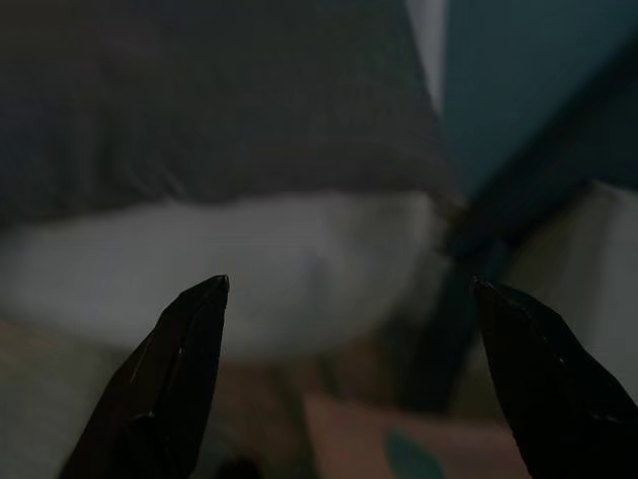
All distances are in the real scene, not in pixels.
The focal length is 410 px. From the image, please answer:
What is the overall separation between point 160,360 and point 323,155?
0.21m

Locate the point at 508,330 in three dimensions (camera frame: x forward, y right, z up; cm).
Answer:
(9.4, 4.3, -2.1)

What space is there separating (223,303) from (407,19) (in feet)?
0.86

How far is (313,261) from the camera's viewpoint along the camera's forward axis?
11.50 inches

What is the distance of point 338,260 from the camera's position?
29.5 centimetres

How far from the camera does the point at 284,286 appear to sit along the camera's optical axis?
28.5cm

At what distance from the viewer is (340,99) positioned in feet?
0.87

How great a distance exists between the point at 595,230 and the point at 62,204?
0.43m

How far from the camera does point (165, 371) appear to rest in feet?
0.24

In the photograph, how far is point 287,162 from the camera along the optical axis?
0.864 ft

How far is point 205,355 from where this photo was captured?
91mm

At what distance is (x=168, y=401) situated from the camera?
72 millimetres

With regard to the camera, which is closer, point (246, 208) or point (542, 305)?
point (542, 305)

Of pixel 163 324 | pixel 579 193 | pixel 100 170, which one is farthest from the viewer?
pixel 579 193

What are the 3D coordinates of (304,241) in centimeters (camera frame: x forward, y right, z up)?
(29.2, -1.1, -0.1)

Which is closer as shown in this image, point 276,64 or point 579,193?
point 276,64

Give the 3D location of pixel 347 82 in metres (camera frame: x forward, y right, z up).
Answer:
(0.267, 0.019, 0.102)

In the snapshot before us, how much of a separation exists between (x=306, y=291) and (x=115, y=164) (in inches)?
5.72

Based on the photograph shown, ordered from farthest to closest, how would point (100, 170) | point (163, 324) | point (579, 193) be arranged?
point (579, 193)
point (100, 170)
point (163, 324)

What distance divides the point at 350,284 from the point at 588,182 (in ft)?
1.01

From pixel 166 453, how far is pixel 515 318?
0.07m

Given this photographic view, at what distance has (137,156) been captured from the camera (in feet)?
0.81

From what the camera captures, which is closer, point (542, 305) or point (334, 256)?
point (542, 305)
